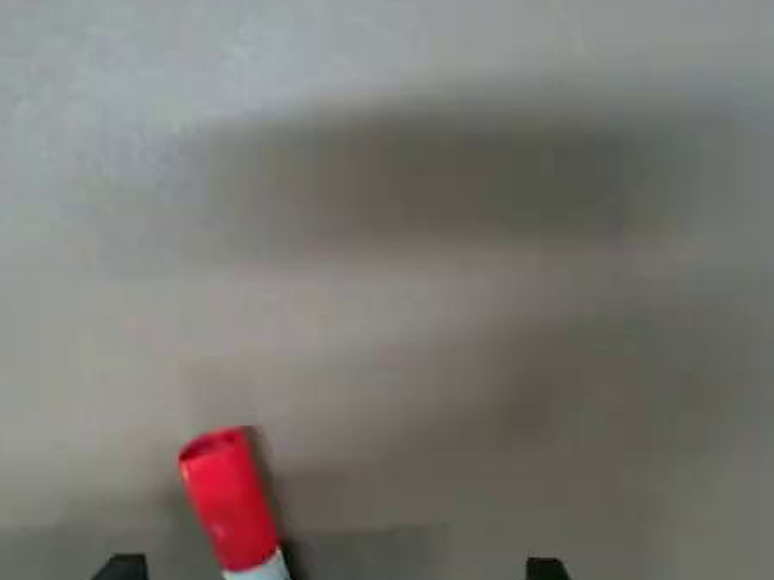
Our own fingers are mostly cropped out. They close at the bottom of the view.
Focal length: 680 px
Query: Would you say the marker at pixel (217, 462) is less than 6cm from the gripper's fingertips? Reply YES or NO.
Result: YES.
